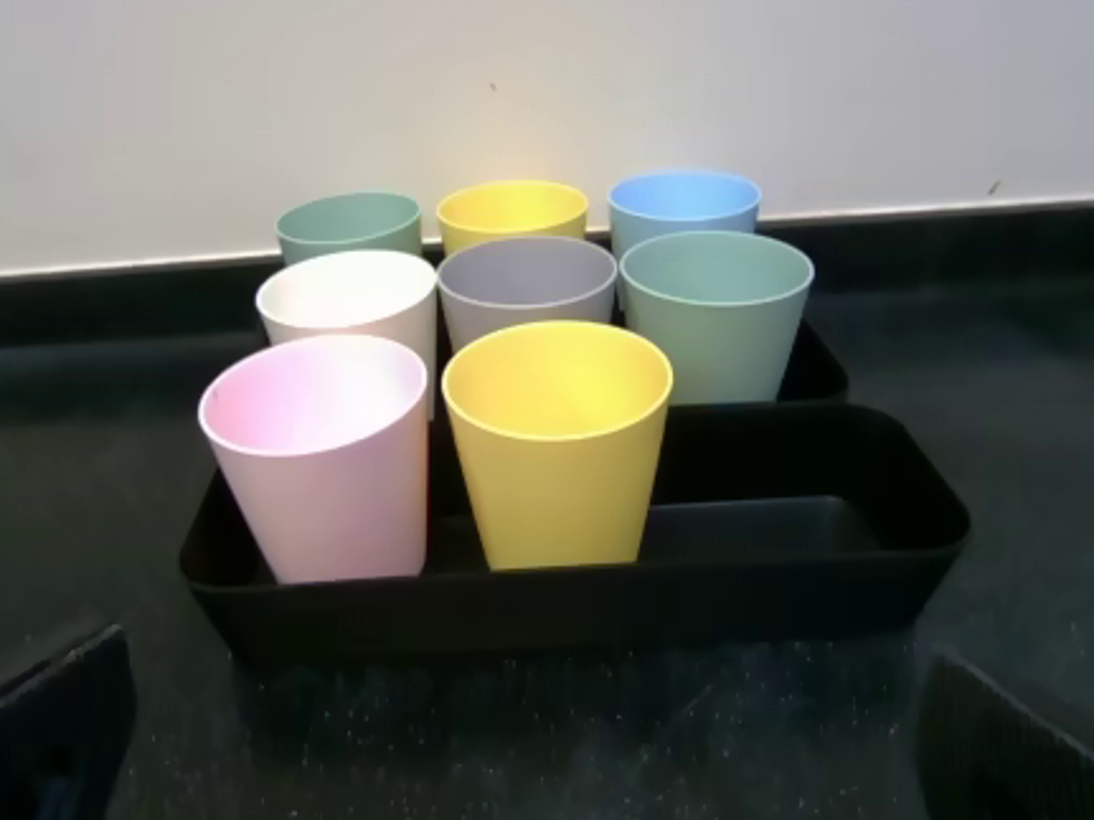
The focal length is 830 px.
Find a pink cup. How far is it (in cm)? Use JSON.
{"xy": [313, 407], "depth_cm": 30.6}
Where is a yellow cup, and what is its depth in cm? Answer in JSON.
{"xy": [557, 387], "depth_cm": 29.9}
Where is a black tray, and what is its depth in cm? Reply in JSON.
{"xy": [805, 531], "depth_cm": 32.7}
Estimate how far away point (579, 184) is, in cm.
47.0
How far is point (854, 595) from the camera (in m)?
0.267
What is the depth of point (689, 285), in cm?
36.1
